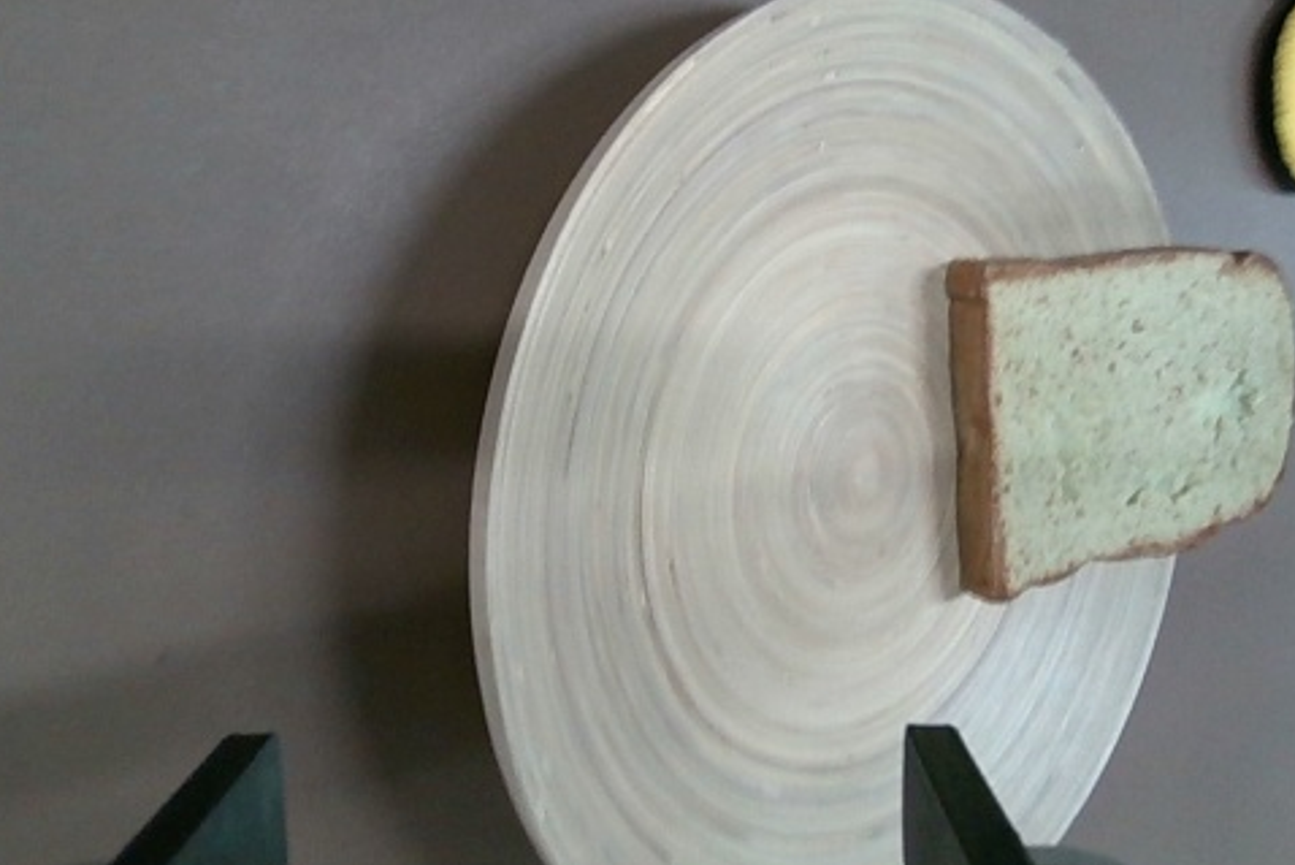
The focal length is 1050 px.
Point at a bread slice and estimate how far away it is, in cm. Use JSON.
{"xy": [1122, 380], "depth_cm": 36.6}
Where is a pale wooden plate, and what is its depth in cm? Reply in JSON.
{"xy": [713, 584], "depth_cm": 30.4}
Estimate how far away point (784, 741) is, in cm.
32.0
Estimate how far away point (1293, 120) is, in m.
0.50
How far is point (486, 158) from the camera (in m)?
0.27
